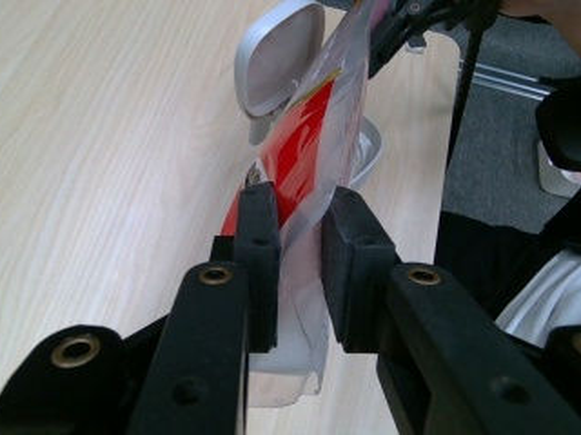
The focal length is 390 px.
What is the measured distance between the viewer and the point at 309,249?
0.11m

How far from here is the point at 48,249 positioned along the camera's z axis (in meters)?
0.34

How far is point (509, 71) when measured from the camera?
1285 millimetres

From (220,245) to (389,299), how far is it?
0.04m

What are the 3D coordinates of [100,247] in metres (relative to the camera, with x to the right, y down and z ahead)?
(-0.174, 0.027, 0.350)

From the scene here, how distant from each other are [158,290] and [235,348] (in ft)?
1.01

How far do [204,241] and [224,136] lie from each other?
11.6 centimetres

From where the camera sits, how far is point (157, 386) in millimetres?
51

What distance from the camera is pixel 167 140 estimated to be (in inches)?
15.71

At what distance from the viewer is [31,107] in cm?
39.9

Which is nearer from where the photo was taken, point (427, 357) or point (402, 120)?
point (427, 357)

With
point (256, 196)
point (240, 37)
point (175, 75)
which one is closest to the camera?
point (256, 196)

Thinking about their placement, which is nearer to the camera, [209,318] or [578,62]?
[209,318]

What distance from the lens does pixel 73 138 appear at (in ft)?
1.28

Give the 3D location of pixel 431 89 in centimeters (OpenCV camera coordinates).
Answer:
(15.8, -14.5, 45.3)

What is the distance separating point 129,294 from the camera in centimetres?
33.8

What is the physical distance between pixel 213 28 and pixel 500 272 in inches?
16.99

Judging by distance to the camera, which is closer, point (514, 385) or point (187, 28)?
point (514, 385)

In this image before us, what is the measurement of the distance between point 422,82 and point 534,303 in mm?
263

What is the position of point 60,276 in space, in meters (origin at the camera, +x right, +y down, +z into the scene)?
(-0.204, 0.053, 0.337)

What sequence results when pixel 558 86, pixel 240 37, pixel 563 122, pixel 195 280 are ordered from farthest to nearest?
pixel 558 86, pixel 240 37, pixel 563 122, pixel 195 280

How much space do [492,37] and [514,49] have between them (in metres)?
0.08

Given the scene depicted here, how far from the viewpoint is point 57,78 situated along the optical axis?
0.41 metres
